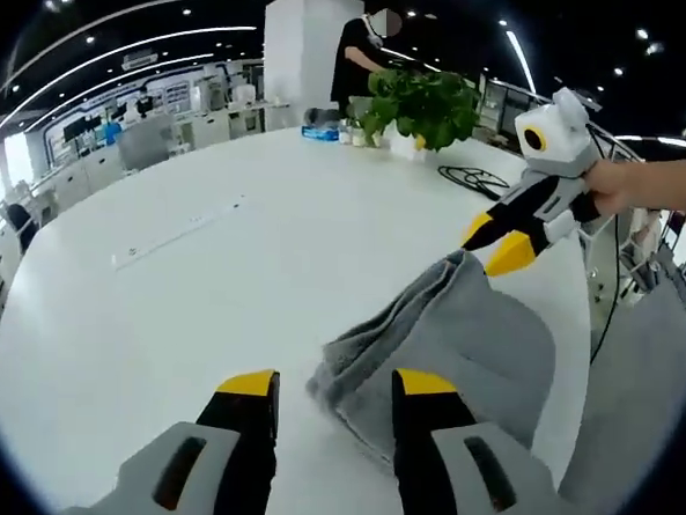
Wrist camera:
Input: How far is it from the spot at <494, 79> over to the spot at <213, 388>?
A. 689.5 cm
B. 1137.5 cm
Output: A
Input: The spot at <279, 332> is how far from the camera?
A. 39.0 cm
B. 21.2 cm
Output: B
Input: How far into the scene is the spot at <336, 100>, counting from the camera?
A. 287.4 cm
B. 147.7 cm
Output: B
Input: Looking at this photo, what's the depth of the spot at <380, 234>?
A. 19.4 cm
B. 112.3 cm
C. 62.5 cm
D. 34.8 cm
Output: D
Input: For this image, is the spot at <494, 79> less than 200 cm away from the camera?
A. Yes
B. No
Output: B
